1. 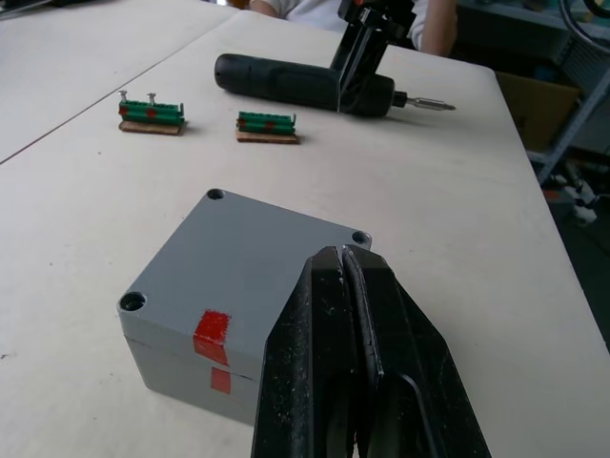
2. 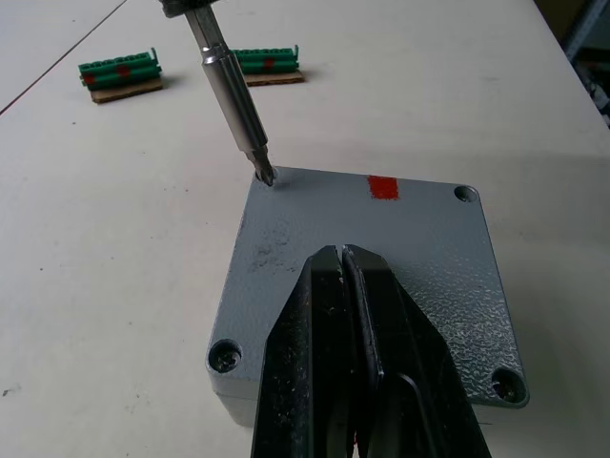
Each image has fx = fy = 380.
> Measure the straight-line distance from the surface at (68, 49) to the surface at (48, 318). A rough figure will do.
22 centimeters
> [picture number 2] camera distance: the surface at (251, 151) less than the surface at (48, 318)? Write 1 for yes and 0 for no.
1
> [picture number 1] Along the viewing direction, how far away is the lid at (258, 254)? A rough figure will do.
15 centimeters
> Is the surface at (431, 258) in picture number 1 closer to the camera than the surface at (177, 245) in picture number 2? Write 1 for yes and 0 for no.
0
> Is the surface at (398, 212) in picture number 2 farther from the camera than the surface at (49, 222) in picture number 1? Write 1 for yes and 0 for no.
0
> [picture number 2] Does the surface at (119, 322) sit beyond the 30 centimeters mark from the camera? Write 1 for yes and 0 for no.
0
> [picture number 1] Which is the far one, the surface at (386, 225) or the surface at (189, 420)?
the surface at (386, 225)
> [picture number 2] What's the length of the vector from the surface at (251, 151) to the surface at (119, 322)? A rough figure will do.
9 centimeters
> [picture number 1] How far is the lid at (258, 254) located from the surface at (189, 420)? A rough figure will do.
7 centimeters
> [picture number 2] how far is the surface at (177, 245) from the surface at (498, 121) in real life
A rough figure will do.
22 centimeters
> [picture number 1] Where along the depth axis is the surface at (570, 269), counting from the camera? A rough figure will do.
25 centimeters
